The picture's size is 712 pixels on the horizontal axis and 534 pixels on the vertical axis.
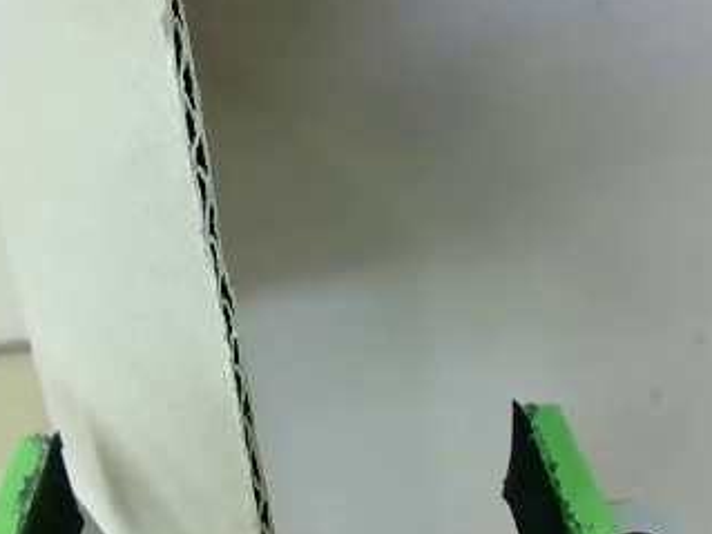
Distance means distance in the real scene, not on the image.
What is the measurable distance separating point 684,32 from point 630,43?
0.020 metres

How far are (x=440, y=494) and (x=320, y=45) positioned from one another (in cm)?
17.3

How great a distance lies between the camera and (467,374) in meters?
0.291

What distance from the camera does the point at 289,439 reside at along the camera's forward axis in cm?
30.3

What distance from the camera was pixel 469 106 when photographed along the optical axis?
261 mm

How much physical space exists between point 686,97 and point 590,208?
0.050 m

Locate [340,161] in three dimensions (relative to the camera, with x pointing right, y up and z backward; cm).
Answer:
(-0.5, 3.5, -26.9)

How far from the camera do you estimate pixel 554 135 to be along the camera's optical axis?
10.31 inches

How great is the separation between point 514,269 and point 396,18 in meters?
0.093

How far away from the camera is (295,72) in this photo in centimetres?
26.1

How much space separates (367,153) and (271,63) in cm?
4.3

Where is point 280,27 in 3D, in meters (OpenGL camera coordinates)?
(-0.024, 0.078, -0.257)

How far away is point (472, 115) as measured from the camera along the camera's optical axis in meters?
0.262

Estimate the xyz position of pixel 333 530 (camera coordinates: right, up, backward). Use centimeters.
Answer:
(-0.7, -10.6, -31.6)

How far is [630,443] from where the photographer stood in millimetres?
296

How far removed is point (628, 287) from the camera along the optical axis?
0.907 ft

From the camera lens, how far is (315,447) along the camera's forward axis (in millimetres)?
304
